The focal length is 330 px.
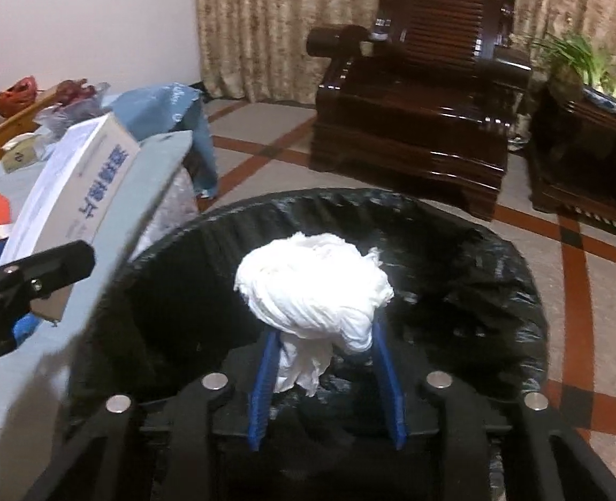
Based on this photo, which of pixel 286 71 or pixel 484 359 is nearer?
pixel 484 359

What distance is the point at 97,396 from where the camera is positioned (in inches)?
6.66

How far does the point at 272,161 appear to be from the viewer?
59.05 inches

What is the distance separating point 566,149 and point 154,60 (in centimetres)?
254.1

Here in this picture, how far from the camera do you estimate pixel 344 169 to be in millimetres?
1382

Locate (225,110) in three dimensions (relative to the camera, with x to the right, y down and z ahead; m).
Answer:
(-0.597, -0.984, 2.141)

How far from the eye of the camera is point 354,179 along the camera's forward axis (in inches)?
52.30

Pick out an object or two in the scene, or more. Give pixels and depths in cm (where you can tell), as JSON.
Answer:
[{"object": "bin bag", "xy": [476, 276], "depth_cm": 22.4}, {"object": "chair", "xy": [427, 83], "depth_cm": 134.7}, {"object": "plant", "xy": [609, 78]}, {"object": "tissue", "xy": [312, 292], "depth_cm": 11.2}]

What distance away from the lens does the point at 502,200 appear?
3.872 feet

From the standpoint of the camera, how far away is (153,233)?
1.183 ft

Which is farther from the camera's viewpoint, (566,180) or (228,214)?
(566,180)

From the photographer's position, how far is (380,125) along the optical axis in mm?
1123

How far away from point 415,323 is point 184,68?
2.64 metres

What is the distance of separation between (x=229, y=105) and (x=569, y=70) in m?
2.18

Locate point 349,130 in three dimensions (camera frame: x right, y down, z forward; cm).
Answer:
(15.8, -46.0, 119.8)

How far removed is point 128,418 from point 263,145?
5.560ft

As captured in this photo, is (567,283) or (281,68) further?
(281,68)

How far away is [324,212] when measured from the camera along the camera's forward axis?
0.33 metres
